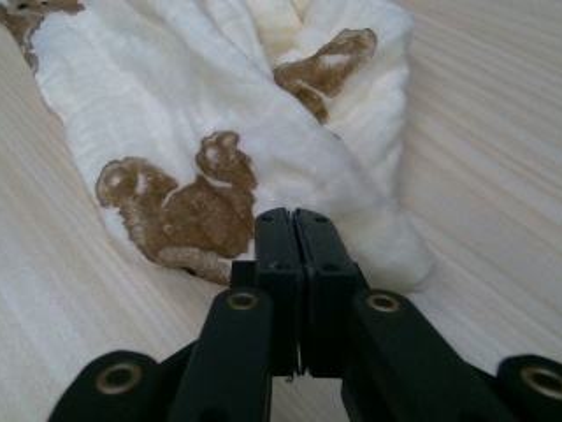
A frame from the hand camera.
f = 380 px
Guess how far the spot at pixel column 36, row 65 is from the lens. Roughly 6.4 in.
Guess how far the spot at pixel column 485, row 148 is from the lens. Roughly 5.9 in.
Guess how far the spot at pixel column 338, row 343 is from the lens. Roughly 3.0 in.
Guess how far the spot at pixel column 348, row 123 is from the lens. Roughly 4.9 in.
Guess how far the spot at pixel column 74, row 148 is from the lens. Roughly 5.6 in.
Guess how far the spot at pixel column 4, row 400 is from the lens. Roughly 4.2 in.
